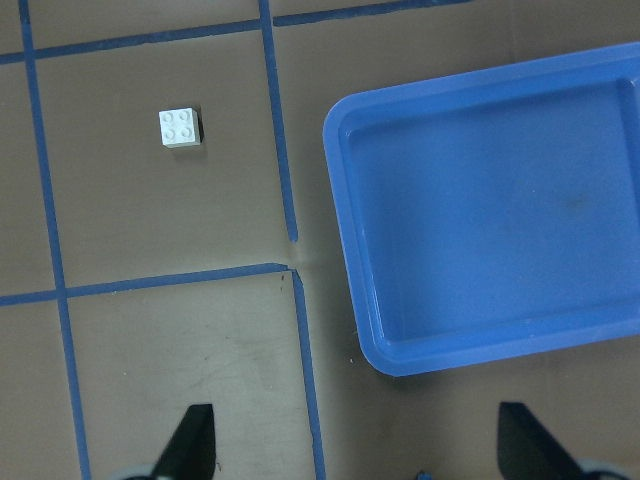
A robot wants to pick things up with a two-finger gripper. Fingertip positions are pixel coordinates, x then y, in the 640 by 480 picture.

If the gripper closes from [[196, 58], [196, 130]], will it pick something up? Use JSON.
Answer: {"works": false, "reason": "finger_hits_object"}

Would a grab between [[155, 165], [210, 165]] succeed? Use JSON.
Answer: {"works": false, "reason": "misses"}

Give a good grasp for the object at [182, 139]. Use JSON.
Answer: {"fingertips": [[155, 133], [209, 126]]}

